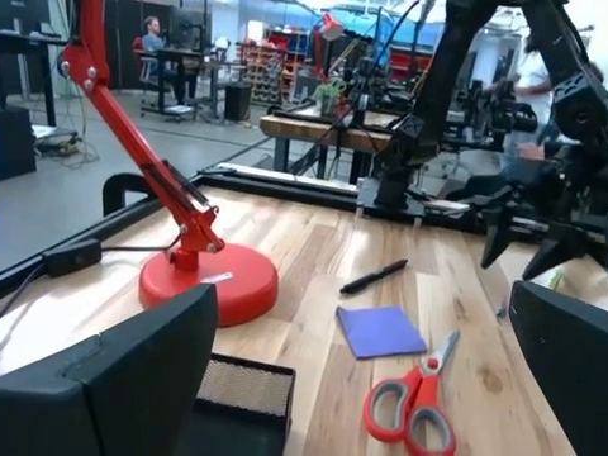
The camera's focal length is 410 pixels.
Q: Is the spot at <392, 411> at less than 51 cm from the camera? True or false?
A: true
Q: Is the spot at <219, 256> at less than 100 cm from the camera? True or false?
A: true
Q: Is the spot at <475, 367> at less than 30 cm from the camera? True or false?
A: false
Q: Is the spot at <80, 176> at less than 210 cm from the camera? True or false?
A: false
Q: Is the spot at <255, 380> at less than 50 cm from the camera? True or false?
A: true
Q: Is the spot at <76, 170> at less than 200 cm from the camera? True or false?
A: false
